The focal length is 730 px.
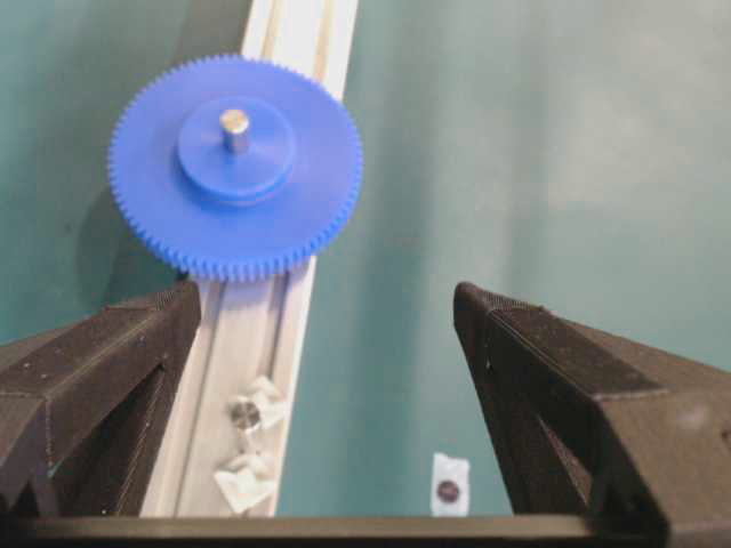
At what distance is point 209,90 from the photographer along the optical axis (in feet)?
1.181

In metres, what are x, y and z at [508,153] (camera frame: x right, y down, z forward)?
(0.095, -0.070, 0.440)

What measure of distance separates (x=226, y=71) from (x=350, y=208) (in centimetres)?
9.4

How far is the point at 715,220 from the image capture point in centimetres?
42.2

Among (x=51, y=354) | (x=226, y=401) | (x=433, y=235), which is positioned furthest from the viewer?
(x=433, y=235)

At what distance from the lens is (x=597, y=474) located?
0.093 metres

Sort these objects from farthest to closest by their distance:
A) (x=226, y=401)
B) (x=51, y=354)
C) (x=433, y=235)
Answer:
(x=433, y=235)
(x=226, y=401)
(x=51, y=354)

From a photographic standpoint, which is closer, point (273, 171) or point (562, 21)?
point (273, 171)

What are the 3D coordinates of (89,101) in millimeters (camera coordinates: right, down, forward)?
(-150, -96, 414)

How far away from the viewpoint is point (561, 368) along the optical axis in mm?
106

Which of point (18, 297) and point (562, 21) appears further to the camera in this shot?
point (562, 21)

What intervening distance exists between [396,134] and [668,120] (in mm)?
178

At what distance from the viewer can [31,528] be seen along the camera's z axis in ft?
0.304

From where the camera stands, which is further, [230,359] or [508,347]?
[230,359]

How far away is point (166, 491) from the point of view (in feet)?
0.965

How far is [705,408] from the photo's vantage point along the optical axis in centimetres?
9.2

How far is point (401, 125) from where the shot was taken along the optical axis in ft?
1.447

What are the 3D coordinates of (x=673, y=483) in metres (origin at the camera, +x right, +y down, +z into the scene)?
(0.039, 0.026, 0.087)

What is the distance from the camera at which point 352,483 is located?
33.0 centimetres

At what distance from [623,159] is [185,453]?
31.0 centimetres

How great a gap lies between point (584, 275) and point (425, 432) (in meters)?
0.127

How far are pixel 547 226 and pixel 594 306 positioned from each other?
5.5 cm

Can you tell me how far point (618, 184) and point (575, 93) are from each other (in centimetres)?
7.3
